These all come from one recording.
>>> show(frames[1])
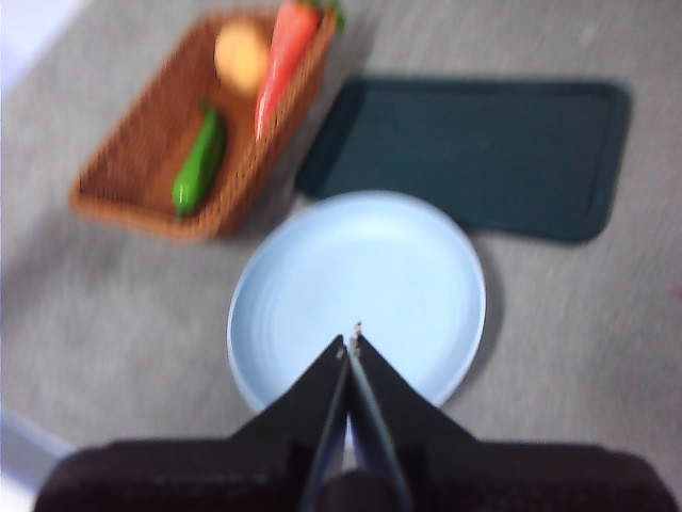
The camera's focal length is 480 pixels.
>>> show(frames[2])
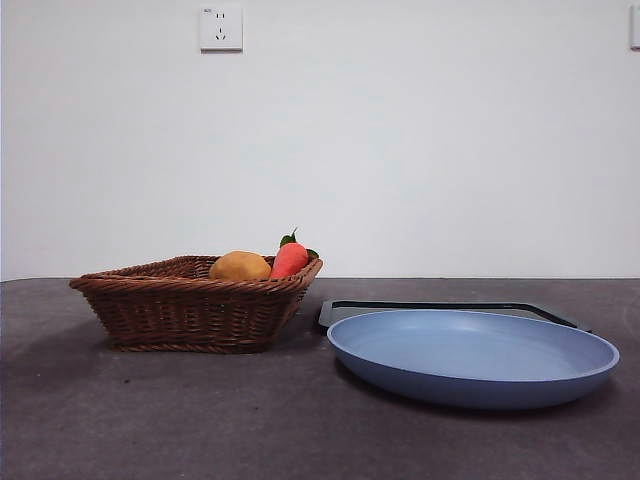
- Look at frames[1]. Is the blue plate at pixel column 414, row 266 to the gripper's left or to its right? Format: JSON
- {"result": "right"}
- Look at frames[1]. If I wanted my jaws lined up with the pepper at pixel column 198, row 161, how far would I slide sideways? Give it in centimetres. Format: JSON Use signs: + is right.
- {"right_cm": -14.6}
